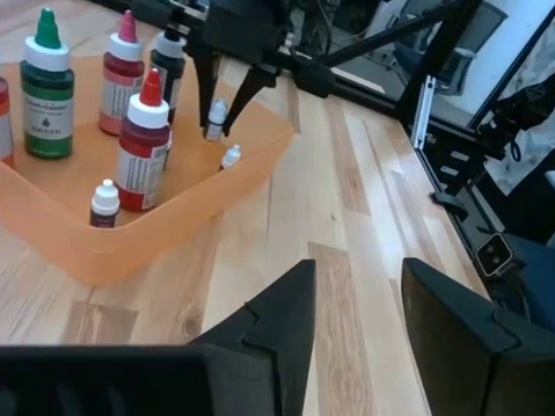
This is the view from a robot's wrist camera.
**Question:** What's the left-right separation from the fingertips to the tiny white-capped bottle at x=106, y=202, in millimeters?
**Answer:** left 172 millimeters

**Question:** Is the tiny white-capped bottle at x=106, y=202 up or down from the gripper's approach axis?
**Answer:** down

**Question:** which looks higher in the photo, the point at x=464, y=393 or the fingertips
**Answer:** the fingertips

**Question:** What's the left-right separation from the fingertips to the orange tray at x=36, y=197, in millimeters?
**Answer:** left 190 millimeters

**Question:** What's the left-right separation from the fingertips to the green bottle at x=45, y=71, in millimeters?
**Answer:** left 225 millimeters

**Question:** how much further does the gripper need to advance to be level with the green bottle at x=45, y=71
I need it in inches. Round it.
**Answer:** about 8 inches

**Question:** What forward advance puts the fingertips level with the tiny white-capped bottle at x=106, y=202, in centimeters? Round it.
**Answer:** about 16 centimeters

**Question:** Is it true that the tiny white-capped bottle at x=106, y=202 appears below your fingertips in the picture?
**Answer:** no

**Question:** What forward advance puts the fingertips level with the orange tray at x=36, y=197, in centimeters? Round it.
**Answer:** about 12 centimeters

